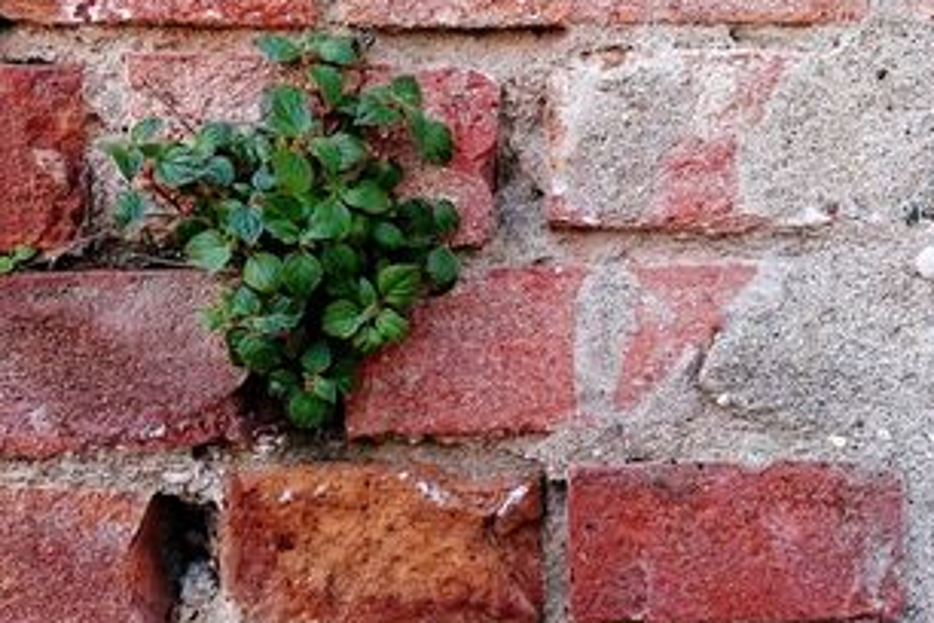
From this vantage point, how far off is the red brick located at (245, 93)?
815 millimetres
please estimate depth for point (44, 172)
803 millimetres
Looking at this photo, what's the depth of the green plant located at (303, 218)?
786 millimetres
Range to point (13, 44)?
812 millimetres
How far is point (523, 477) from me, looking through this camera?
834 millimetres
Given 2000 millimetres, is point (605, 404) nearer the camera than that? Reply YES or NO.
YES
Tell me the distance between the red brick located at (245, 93) and the green plant located at (303, 218).
59 millimetres
